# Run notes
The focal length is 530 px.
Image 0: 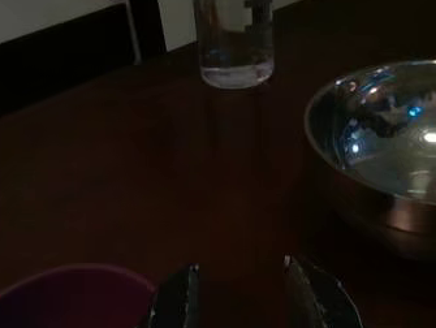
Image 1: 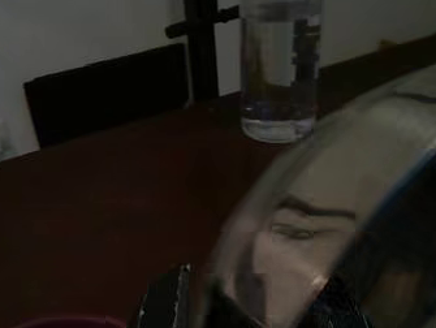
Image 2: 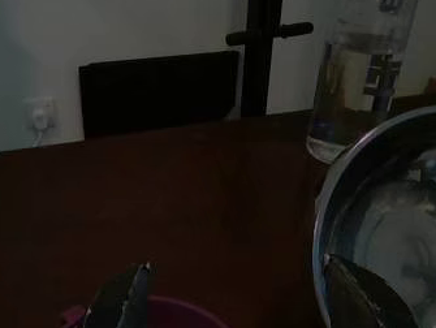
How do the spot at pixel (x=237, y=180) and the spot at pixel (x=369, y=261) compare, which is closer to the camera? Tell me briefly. Going with the spot at pixel (x=369, y=261).
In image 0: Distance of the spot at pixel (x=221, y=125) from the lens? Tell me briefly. 18.5 in from the camera.
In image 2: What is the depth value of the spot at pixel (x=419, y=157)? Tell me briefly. 12.9 in from the camera.
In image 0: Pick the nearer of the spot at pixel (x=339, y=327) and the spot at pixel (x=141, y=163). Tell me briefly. The spot at pixel (x=339, y=327) is closest.
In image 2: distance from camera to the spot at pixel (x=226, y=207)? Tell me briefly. Approximately 18.2 in.
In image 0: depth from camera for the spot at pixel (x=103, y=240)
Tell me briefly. 14.2 in from the camera.
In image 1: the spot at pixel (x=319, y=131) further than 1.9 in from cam yes
